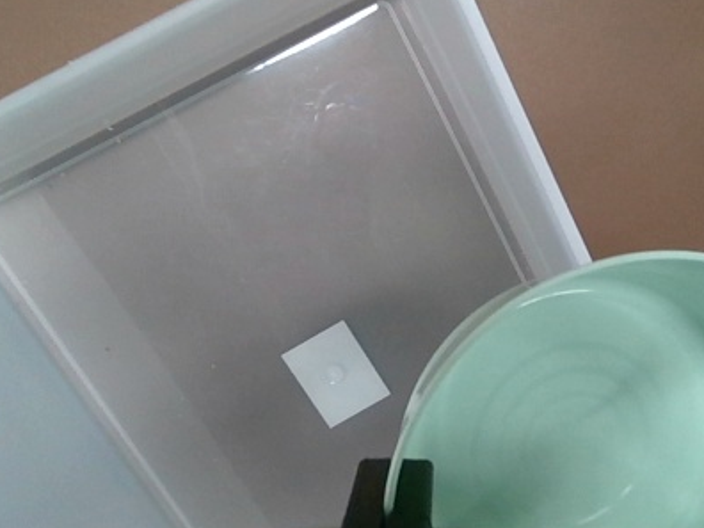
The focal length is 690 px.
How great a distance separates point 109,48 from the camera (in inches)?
8.13

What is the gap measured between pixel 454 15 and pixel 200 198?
0.15m

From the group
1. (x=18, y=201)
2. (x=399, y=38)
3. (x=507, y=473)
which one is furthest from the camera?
(x=18, y=201)

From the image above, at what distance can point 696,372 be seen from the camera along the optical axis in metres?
0.18

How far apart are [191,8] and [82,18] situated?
123mm

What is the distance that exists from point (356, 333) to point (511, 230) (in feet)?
0.29

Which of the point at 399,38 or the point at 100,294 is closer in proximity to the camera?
the point at 399,38

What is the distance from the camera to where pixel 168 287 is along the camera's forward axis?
1.087 feet

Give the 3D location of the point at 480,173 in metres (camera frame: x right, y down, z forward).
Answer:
(0.060, -0.042, 0.316)

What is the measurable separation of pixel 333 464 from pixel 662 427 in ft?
0.66

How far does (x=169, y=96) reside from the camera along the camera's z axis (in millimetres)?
309

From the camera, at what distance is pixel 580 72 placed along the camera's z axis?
0.999ft

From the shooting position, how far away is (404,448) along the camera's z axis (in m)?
0.15

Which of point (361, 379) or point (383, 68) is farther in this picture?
point (361, 379)

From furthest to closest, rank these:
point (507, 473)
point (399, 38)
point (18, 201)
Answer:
point (18, 201)
point (399, 38)
point (507, 473)

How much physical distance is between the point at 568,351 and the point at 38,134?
0.648 ft

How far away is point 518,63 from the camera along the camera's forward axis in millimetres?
304

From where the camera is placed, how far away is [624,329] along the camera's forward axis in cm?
17.9

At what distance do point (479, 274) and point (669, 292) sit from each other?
0.530 feet

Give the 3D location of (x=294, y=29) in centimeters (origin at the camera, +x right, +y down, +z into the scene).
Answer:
(-2.5, -10.2, 29.9)

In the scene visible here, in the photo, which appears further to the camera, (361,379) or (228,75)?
(361,379)

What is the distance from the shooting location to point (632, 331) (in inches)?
7.06

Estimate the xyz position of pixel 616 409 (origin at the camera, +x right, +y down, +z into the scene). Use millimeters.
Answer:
(74, 41, 186)
